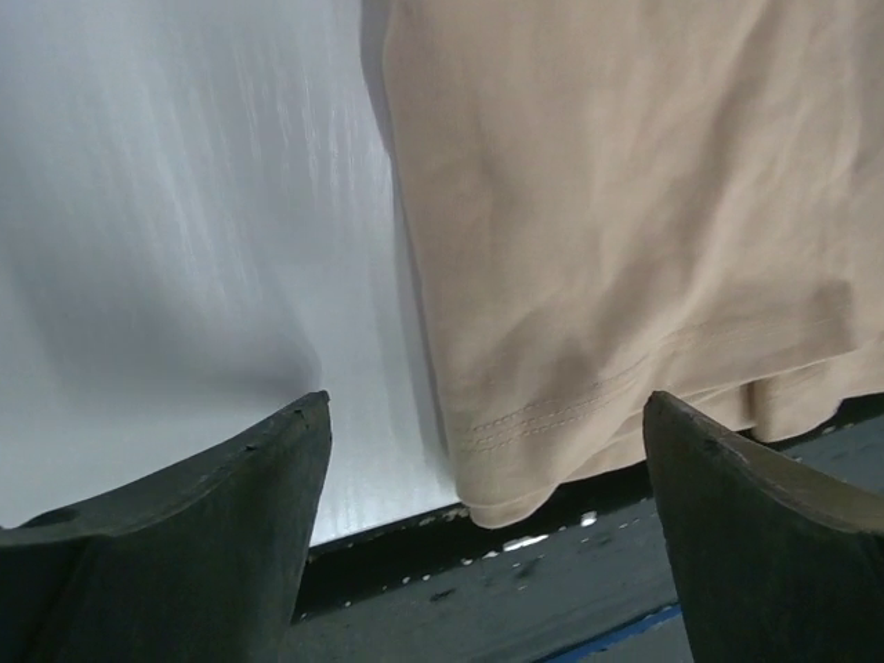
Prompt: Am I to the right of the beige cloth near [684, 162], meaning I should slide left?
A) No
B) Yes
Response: A

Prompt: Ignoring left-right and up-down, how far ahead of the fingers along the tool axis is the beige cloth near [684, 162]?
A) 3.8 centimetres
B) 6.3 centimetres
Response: B

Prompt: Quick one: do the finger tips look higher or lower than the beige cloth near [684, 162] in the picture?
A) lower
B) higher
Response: A

